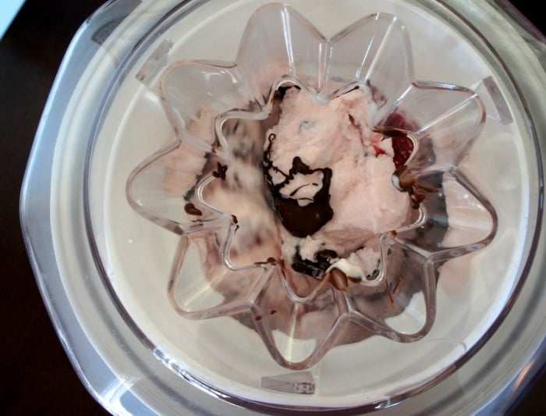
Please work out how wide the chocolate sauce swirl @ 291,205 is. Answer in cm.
2.5 centimetres
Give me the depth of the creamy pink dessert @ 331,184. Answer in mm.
312 millimetres
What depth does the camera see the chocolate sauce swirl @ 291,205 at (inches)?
12.3 inches
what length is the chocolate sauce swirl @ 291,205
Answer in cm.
4.2 centimetres
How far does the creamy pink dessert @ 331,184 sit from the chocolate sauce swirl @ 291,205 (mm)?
18 millimetres
